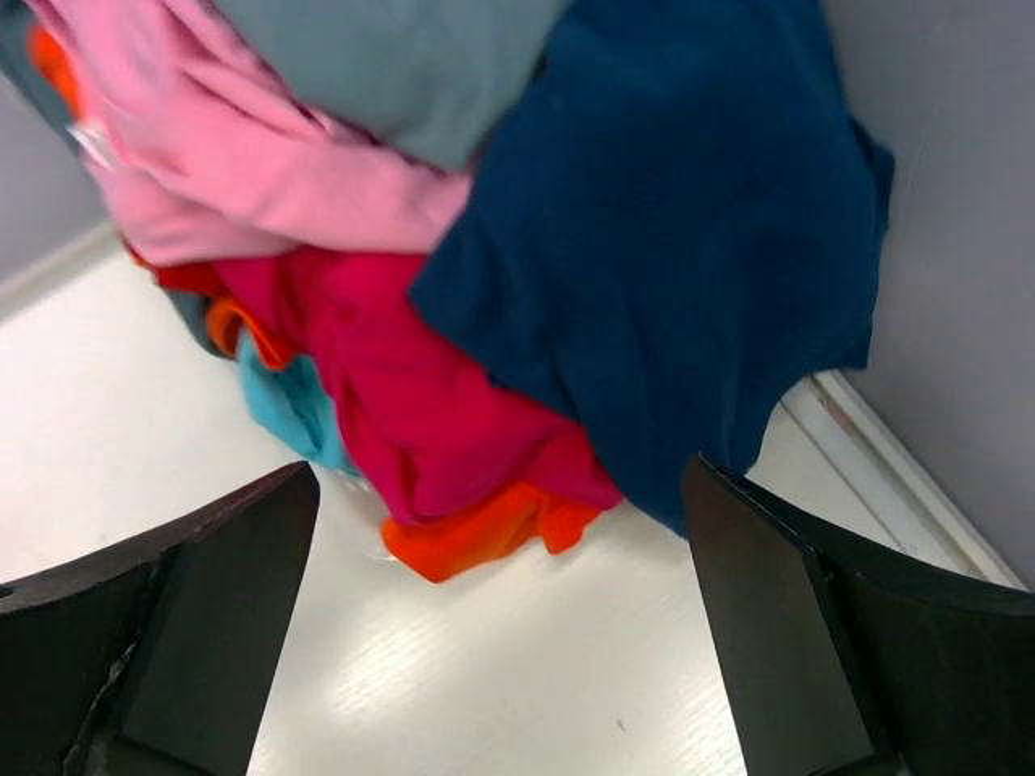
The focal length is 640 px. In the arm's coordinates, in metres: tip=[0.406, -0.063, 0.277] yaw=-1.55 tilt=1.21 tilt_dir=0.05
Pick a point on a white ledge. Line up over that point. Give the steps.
White ledge: pixel (882, 469)
Going straight down, the gripper lands at: (549, 559)
Gap right in the image ≈ 0.214 m
Gap up in the image ≈ 0.054 m
Image right, in the arm's axes = (cos(yaw), sin(yaw)) = (cos(-1.55), sin(-1.55)) = (0.021, -1.000)
Image up, in the arm's axes = (-sin(yaw), cos(yaw)) = (1.000, 0.021)
Move = gap right × image right + gap up × image up = 0.214 × (0.021, -1.000) + 0.054 × (1.000, 0.021) = (0.058, -0.213) m
New position = tip + move = (0.406, -0.063) + (0.058, -0.213) = (0.464, -0.276) m
Length of the move = √(0.058² + (-0.213)²) = 0.221 m
Lined up already (within 0.02 m)? 0.221 ≥ 0.02, so no
